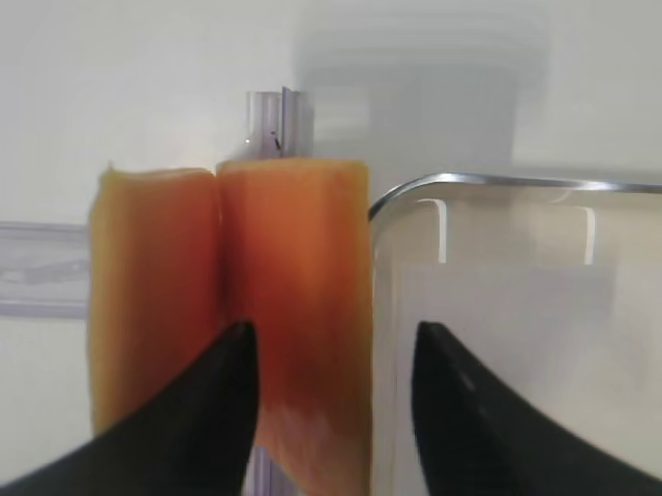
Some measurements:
Q: Measure how far the tray at (507,341) and the spot at (68,280) are from each other. (in millimetres) Tell me briefly.
A: Roughly 164 mm.
Q: Where along the depth axis is the tray at (507,341), counting from the camera? (in millimetres) Tell me briefly.
A: Depth: 193 mm.
Q: the depth at the spot at (442,159)? (in millimetres) Answer in a sentence.
A: I'd say 181 mm.
Q: Check whether the distance from the camera to the spot at (600,84) exceeds 400 mm. (Y/N)
A: N
Q: please estimate depth for the spot at (261,135)
(in millimetres) Answer in a sentence.
A: I'd estimate 178 mm.
